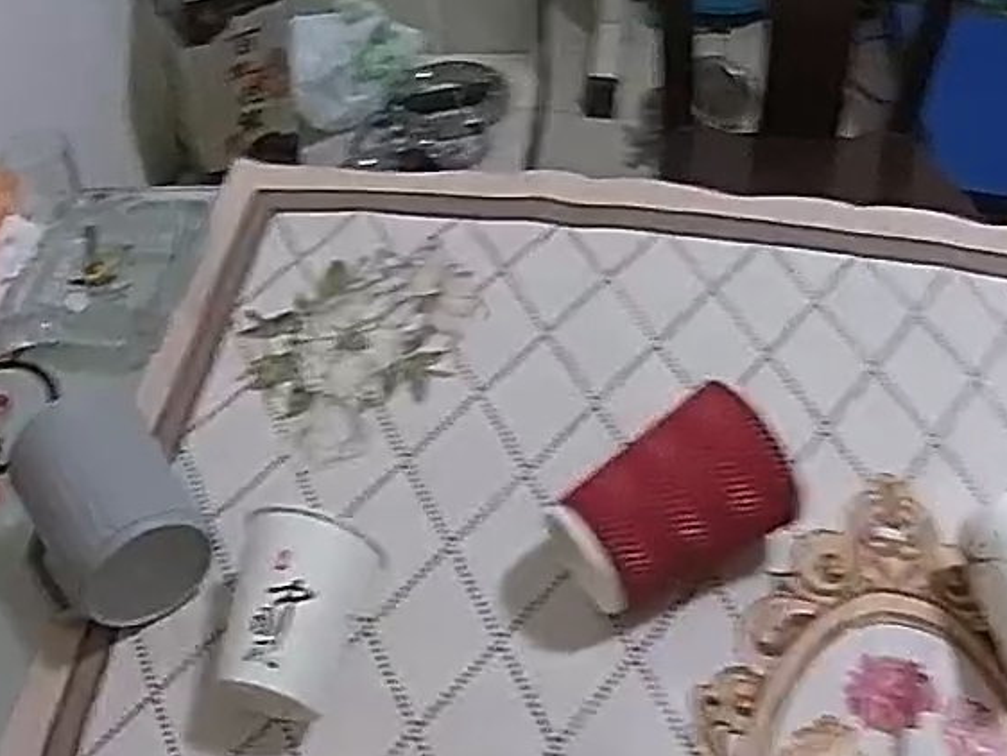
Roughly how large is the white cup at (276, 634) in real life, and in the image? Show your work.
True size ≈ 9.5 cm
Edges: (248, 702), (328, 516)
Apparent size = √((328 − 248)² + (702 − 516)²) = 202 px
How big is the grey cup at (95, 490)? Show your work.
True size ≈ 12.7 cm
Edges: (52, 402), (159, 617)
Apparent size = √((159 − 52)² + (617 − 402)²) = 240 px
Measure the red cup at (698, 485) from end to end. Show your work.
True size ≈ 11.7 cm
Edges: (572, 570), (773, 436)
Apparent size = √((773 − 572)² + (570 − 436)²) = 242 px
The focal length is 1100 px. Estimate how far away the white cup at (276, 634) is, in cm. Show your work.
Distance = focal length × true size / apparent size = 1100 × 9.5 / 202 = 51.7 cm
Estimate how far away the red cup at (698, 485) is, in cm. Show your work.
Distance = focal length × true size / apparent size = 1100 × 11.7 / 242 = 53.2 cm
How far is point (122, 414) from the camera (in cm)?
56.3
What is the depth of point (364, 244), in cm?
72.6
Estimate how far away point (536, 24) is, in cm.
134.5
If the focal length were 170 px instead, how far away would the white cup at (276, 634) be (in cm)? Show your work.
Distance = focal length × true size / apparent size = 170 × 9.5 / 202 = 8.0 cm
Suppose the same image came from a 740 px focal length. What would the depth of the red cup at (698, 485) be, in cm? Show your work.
Distance = focal length × true size / apparent size = 740 × 11.7 / 242 = 35.8 cm
